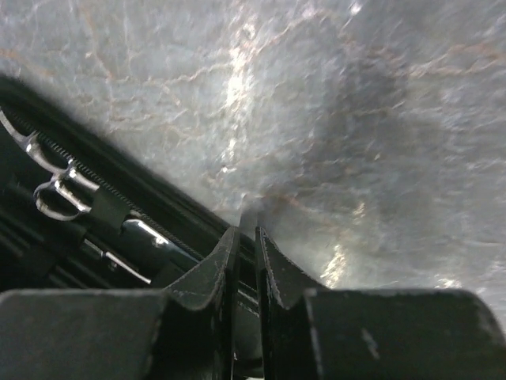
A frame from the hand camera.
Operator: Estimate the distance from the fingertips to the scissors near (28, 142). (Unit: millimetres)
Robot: 120 millimeters
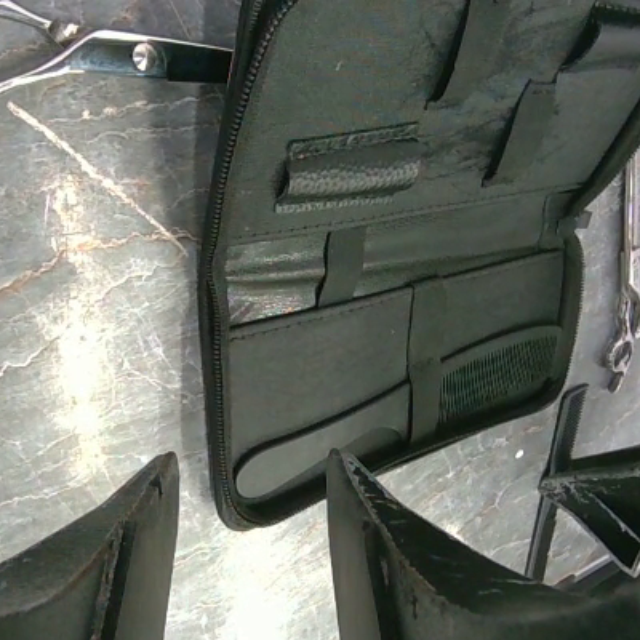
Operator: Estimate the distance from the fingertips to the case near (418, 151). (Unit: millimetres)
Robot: 134 millimeters
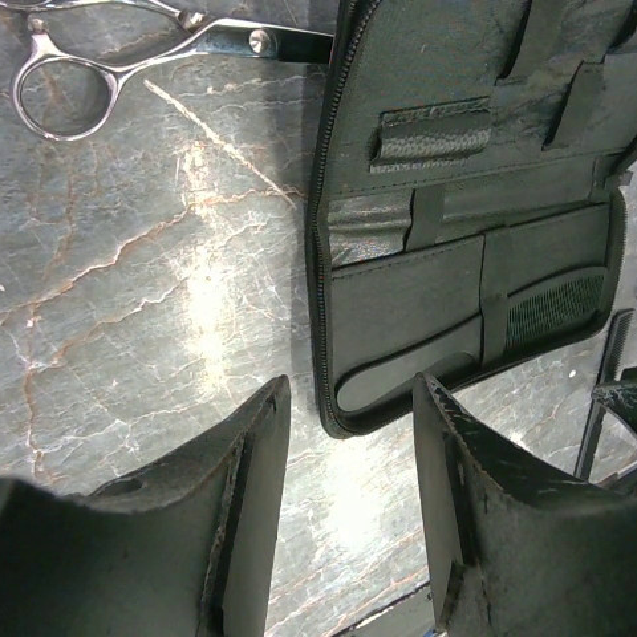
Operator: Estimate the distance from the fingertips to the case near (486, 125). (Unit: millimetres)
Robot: 130 millimeters
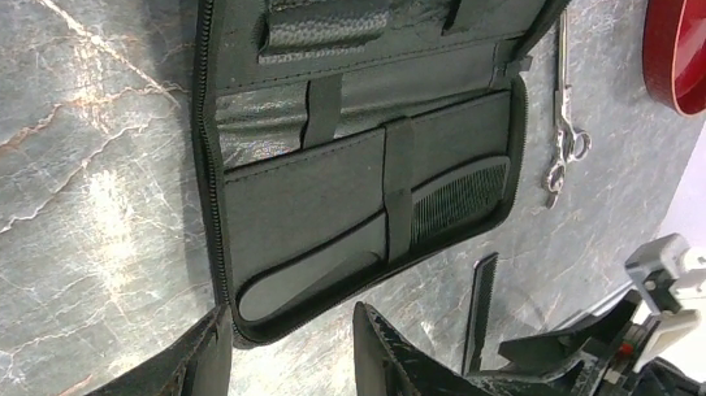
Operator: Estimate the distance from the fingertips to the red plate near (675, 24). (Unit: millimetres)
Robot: 412 millimeters
